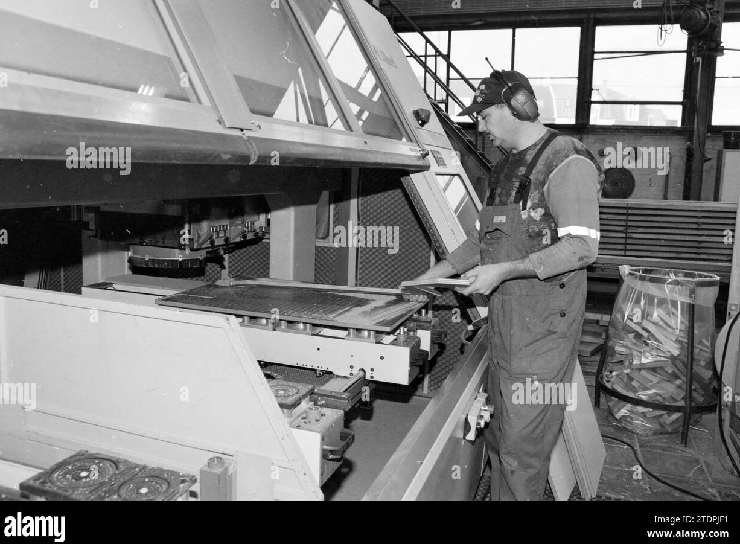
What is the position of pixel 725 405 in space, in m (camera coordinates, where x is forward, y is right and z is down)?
(3.55, 2.14, 0.80)

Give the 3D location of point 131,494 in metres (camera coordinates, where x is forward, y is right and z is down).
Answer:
(1.01, -0.41, 0.38)

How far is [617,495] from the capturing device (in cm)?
313

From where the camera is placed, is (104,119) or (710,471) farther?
(710,471)

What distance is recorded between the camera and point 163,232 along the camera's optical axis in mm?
2119

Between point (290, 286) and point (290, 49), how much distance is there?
0.92 metres

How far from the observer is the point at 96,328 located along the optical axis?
1.18 meters

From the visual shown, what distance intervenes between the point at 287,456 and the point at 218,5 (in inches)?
50.8

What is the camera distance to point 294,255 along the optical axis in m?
2.75

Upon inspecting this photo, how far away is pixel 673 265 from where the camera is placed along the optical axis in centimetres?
522

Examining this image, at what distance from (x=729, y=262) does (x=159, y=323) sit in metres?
5.37

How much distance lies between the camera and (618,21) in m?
9.01

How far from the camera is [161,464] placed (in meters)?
1.19

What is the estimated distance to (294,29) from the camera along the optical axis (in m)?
2.17

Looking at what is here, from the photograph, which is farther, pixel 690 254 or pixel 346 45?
pixel 690 254

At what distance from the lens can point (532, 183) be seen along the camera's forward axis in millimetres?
2034

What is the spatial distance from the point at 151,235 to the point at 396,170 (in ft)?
5.17

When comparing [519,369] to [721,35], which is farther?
[721,35]

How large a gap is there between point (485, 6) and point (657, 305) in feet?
23.7

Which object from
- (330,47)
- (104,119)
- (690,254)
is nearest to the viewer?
(104,119)

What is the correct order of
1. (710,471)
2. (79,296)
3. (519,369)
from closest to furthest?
1. (79,296)
2. (519,369)
3. (710,471)

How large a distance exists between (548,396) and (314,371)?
32.6 inches

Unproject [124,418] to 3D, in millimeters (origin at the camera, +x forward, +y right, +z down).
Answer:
(1215, -508, 302)
